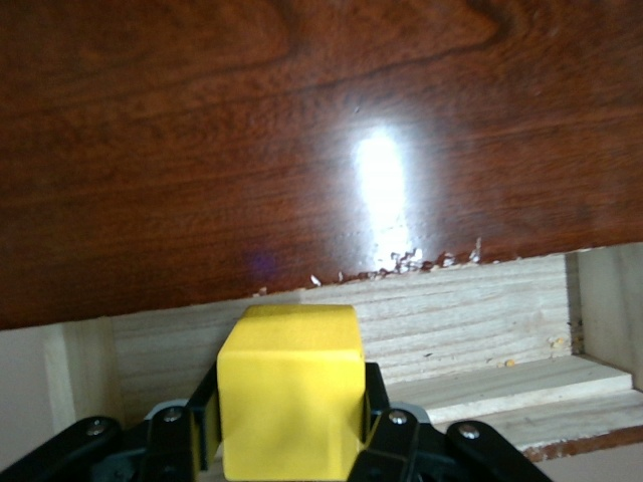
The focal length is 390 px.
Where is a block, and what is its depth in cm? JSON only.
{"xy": [291, 360], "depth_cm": 13.0}
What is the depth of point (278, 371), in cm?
13.0
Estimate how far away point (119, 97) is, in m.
0.145
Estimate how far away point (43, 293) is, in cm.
14.2
